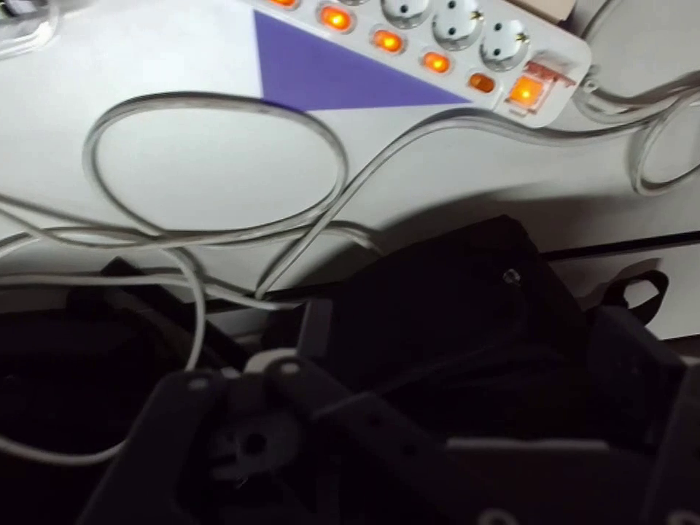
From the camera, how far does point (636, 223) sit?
22.60 inches

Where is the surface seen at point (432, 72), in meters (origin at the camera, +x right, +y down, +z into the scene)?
(0.064, -0.147, 0.413)

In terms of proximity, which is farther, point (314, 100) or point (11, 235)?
point (11, 235)

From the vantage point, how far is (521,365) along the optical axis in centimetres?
42.8

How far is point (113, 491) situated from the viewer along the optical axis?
8.3 cm

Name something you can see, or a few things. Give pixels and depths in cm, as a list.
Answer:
- large end switch [526, 91]: 42.7 cm
- adapter [566, 55]: 41.0 cm

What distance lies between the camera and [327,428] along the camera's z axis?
94mm

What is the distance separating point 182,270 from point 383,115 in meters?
0.246

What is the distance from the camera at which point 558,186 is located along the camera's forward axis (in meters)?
0.534

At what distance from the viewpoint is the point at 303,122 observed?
45.8cm

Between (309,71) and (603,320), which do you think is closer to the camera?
(603,320)

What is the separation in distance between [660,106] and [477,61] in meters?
0.190

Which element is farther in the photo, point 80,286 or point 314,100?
point 80,286

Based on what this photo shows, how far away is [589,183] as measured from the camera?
0.536 meters

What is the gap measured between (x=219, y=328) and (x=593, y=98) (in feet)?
1.436

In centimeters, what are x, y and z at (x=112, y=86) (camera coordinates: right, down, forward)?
(-18.8, -14.0, 43.2)

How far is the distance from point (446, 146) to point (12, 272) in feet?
1.407

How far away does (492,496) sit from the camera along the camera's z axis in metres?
0.073
